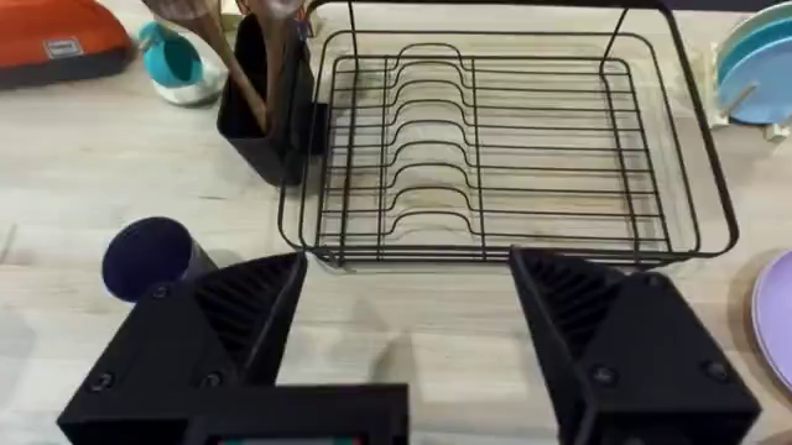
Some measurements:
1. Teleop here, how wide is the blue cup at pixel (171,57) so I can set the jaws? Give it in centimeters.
5.9
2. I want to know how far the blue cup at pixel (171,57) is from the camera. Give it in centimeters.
50.1
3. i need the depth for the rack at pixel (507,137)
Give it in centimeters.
54.2
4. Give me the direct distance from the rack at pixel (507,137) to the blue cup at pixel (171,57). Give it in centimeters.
39.3
